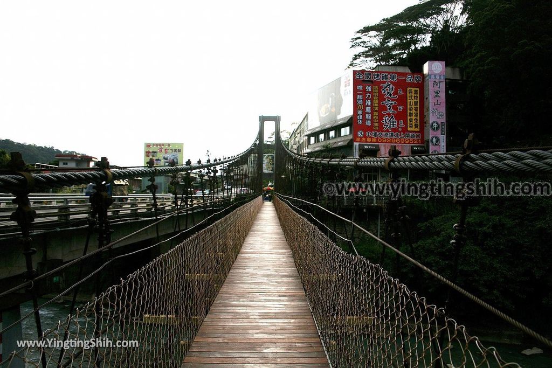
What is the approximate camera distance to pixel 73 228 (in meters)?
5.93

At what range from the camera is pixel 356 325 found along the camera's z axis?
5.47 feet

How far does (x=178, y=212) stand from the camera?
8.89 ft

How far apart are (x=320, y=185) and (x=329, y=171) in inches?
12.9

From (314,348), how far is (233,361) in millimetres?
544

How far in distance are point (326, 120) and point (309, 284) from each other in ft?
78.1

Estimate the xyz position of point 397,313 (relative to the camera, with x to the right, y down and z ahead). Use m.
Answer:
(0.43, 0.46, 1.22)

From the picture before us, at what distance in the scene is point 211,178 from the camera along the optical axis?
14.4 ft

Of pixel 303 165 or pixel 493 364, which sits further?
pixel 493 364

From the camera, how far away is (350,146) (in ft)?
72.3

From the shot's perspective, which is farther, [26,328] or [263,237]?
[26,328]

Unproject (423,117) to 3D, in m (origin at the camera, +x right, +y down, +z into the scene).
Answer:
(8.49, -3.85, 19.78)

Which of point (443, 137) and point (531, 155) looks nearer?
point (531, 155)

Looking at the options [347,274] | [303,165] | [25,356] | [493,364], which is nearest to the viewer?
[25,356]

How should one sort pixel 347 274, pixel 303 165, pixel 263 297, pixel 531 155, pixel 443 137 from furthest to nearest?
pixel 443 137
pixel 303 165
pixel 263 297
pixel 347 274
pixel 531 155

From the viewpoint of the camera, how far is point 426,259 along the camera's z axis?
45.9ft

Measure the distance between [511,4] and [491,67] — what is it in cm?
291

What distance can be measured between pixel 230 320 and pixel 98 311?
175 centimetres

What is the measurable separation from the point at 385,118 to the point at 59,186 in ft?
65.2

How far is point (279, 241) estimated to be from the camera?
6.53 metres

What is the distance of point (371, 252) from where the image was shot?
56.8ft

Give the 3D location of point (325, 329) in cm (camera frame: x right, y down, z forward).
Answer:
(33, 98, 231)

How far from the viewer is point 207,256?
9.45 ft
